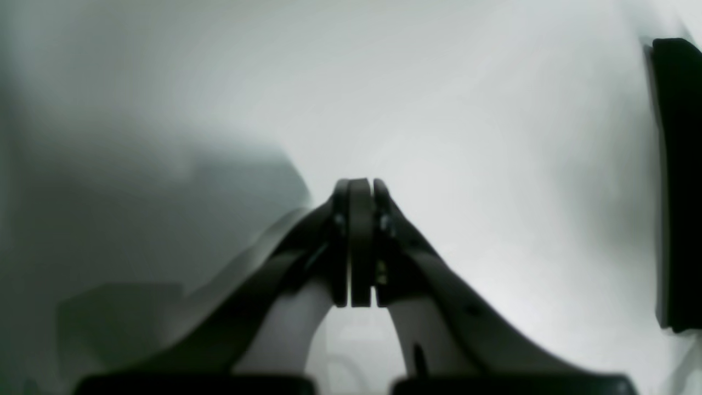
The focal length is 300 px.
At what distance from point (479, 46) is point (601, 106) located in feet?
0.299

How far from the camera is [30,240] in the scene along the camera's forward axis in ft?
0.438

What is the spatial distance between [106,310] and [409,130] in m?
0.173

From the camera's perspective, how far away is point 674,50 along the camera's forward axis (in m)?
0.196

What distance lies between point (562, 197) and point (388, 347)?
0.446 feet

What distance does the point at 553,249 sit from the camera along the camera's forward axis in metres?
0.176

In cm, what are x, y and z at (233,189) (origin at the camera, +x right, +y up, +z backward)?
(-6.2, 0.6, -14.9)

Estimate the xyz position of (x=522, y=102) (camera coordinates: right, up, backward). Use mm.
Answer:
(101, 60, -181)

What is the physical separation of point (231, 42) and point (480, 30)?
0.144 metres

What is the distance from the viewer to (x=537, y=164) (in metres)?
0.179

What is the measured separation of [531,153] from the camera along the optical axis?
179 mm

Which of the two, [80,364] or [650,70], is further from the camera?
[650,70]

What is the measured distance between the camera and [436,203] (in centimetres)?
16.6

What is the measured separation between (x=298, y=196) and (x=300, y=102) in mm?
50

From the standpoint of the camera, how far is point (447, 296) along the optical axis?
0.215 feet

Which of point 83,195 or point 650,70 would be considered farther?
point 650,70

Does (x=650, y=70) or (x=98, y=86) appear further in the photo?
(x=650, y=70)

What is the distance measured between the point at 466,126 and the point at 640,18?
6.20 inches

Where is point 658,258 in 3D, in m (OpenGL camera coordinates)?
(0.193, -0.037, -0.187)

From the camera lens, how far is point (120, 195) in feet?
0.463

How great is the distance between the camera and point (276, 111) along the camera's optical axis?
0.156 metres
